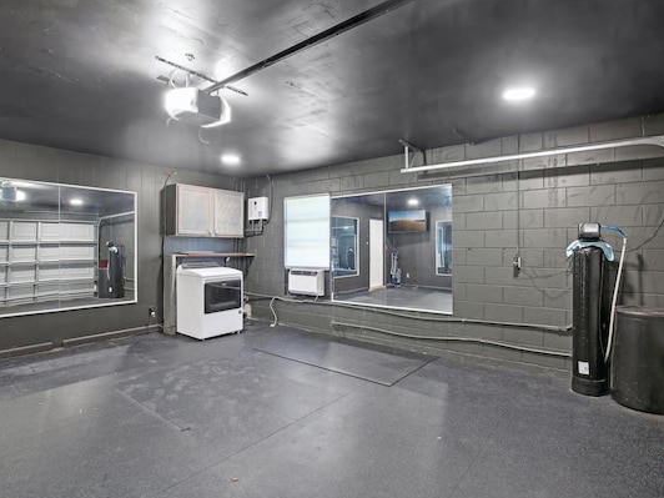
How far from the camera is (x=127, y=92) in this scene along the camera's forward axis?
304 cm

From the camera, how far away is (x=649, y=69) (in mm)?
2504

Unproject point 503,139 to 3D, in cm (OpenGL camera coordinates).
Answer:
(200, 128, -414)

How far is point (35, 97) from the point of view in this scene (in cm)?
316

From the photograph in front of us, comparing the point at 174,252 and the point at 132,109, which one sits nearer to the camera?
the point at 132,109

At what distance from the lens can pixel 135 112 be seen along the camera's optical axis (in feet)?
11.5

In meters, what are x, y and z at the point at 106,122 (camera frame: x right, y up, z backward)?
(-2.36, 1.33, -3.80)

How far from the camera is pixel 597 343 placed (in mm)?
3284

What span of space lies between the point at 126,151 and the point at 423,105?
13.4 feet

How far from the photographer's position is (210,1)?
1.87 m

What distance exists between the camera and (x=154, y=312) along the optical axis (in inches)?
232

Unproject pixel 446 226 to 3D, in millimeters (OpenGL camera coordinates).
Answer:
(1522, 302, -4758)

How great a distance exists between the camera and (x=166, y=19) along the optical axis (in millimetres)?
2023

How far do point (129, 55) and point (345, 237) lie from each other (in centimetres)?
417

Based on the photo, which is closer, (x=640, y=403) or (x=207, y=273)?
(x=640, y=403)

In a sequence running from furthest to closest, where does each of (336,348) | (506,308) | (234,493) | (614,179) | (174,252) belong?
(174,252)
(336,348)
(506,308)
(614,179)
(234,493)

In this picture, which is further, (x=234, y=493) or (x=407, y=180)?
(x=407, y=180)

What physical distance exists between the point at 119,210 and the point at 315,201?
3.03 m

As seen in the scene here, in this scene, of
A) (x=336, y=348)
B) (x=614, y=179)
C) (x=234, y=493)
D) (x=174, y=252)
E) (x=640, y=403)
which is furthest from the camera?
(x=174, y=252)

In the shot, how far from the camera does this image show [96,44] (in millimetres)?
2301

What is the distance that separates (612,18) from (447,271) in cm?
323

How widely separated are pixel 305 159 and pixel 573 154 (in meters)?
3.40

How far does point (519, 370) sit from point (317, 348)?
2.47m
